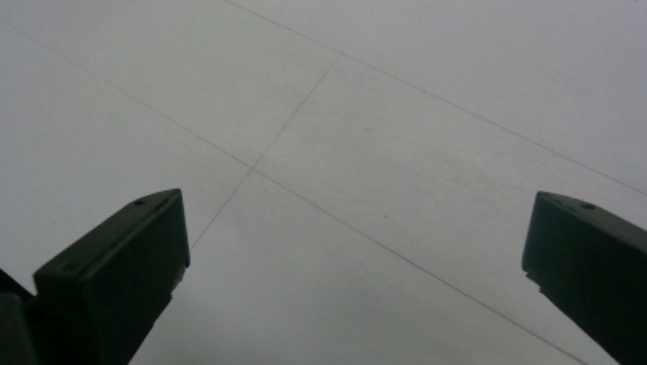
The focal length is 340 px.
Input: Is point x=10, y=276 set back farther from the camera than point x=496, y=43? Answer in JSON.
Output: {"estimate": false}
Input: checking depth order, point x=359, y=101 or point x=353, y=323 nearer the camera? Answer in JSON.
Output: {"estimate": "point x=353, y=323"}
Input: Checking: how far is point x=148, y=250 from my camera right now? Answer in cm. Answer in JSON.
Output: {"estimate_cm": 7.1}
Input: Given point x=233, y=269 and point x=246, y=117, return the one closer to the camera. Answer in JSON.
Output: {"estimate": "point x=233, y=269"}
Input: Could you work out the distance between point x=359, y=101 and point x=10, y=276? Answer in cm. Answer in JSON.
Output: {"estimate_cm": 20.2}
